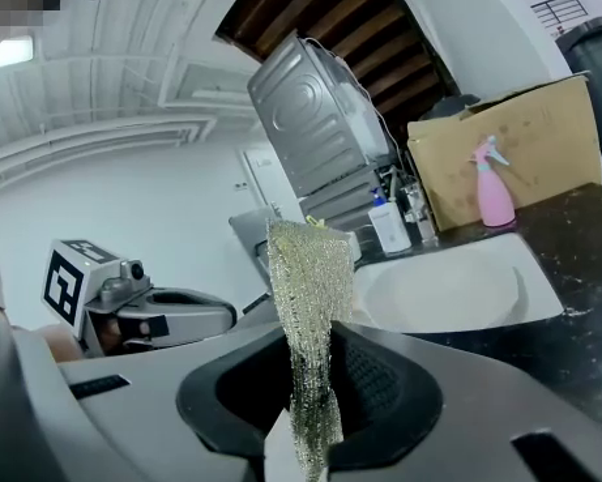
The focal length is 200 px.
**Identify whichever of point (362,92) and point (481,205) lies farther from the camera.
[A] point (481,205)
[B] point (362,92)**
[B]

**how far away is point (217,90) from the camera in this shot
[A] 3.5 m
[B] 1.7 m
[C] 0.8 m
[D] 7.3 m**
[B]

**Where along the depth axis is point (203,265), counting from the camera?
[A] 1.0 m
[B] 2.0 m**
[B]

